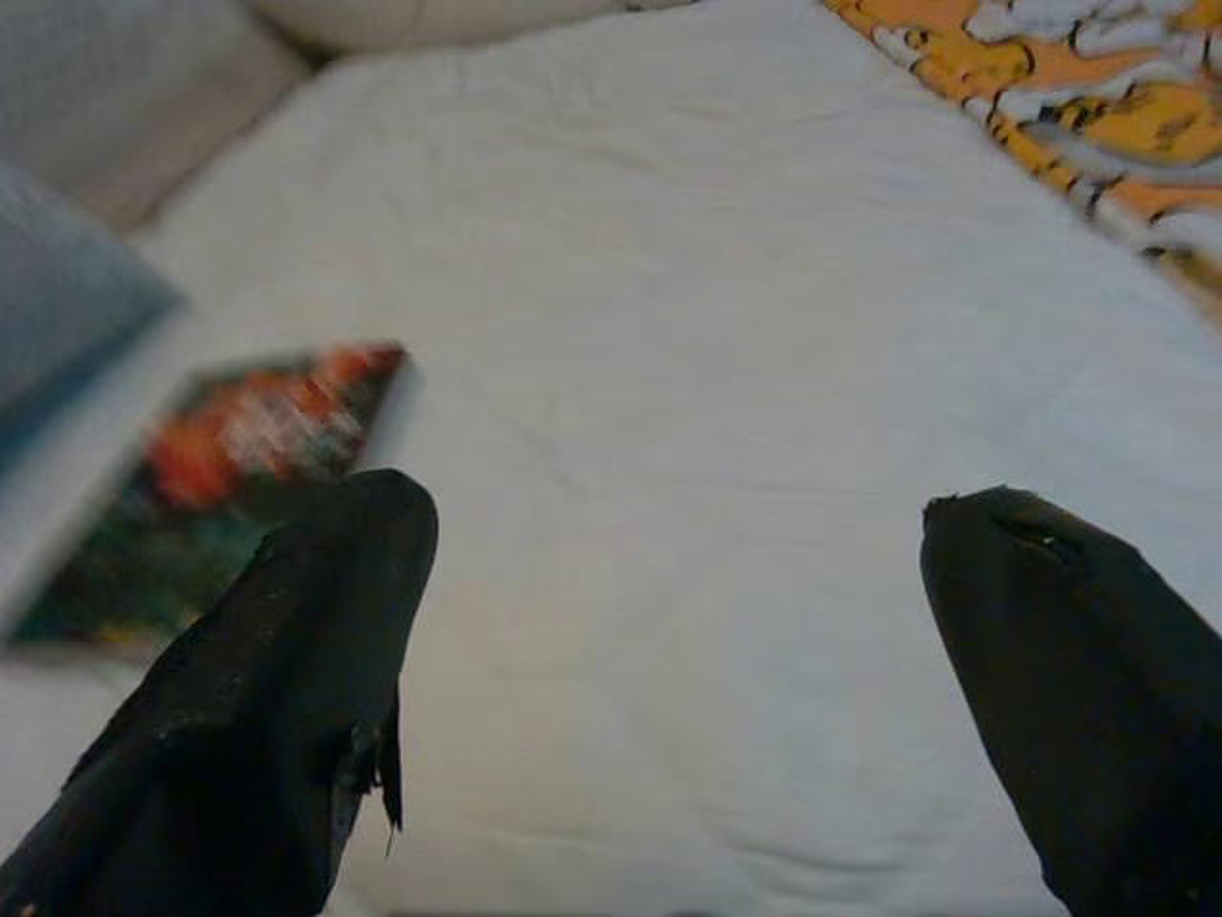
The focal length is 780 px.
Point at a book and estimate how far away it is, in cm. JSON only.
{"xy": [189, 490], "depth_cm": 39.7}
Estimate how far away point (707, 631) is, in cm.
31.0
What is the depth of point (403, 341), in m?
0.498
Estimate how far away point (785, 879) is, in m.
0.259
